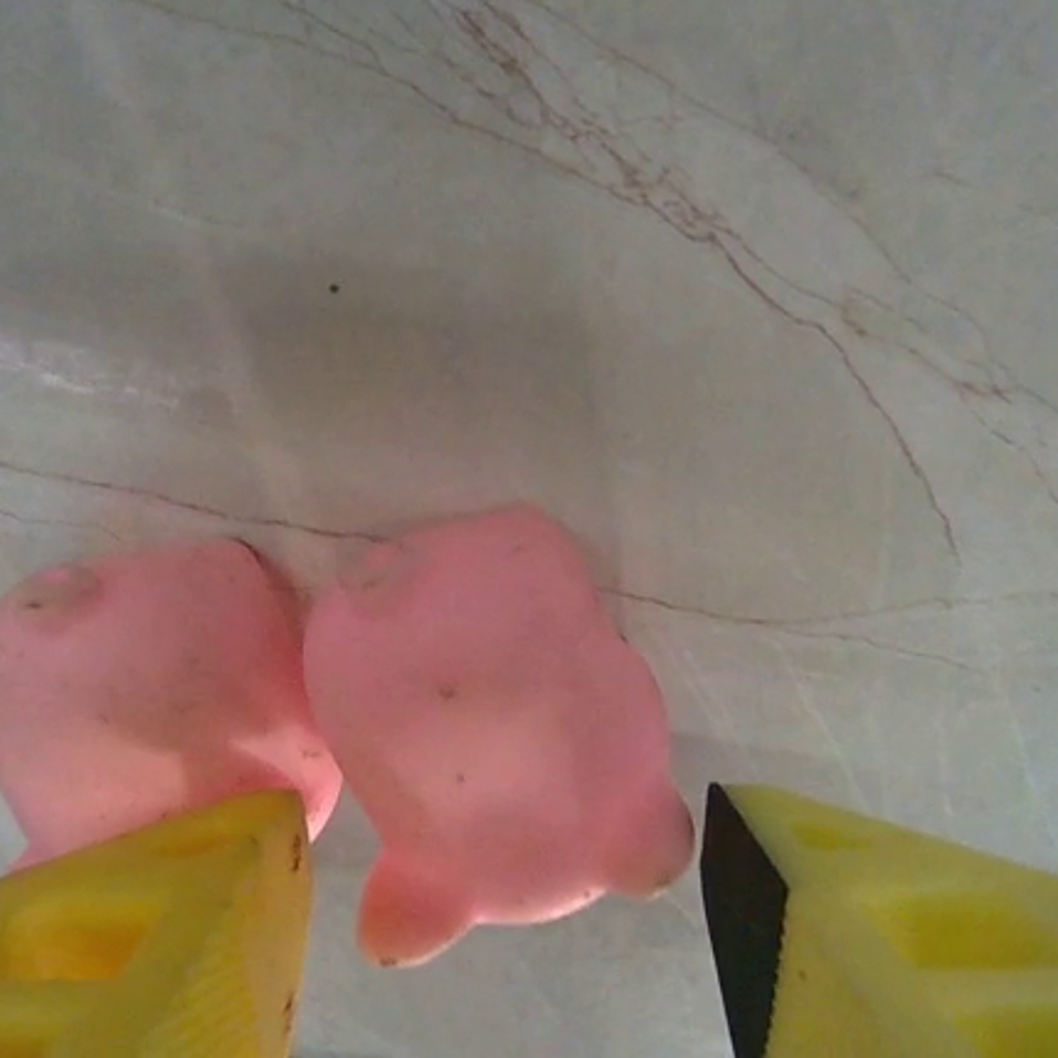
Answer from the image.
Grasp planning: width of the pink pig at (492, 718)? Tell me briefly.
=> 3.2 centimetres, roughly.
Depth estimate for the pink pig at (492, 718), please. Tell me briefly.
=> Approximately 8.9 centimetres.
